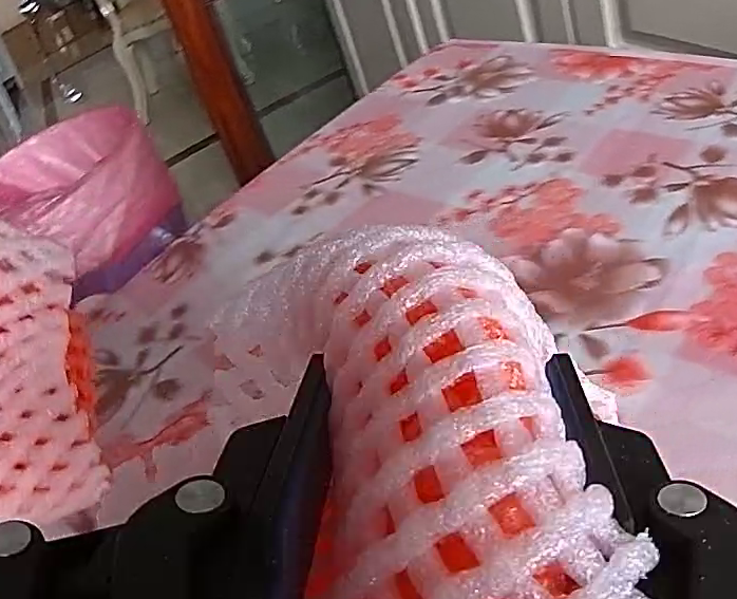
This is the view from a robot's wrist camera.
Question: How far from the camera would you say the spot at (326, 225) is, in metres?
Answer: It's roughly 0.415 metres from the lens.

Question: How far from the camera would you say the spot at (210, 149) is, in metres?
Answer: It's roughly 2.165 metres from the lens.

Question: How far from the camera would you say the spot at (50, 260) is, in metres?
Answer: It's roughly 0.176 metres from the lens.

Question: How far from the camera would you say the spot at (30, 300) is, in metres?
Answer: It's roughly 0.165 metres from the lens.

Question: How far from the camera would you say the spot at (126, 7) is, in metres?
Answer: It's roughly 2.454 metres from the lens.

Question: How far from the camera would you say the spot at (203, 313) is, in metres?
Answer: It's roughly 0.386 metres from the lens.

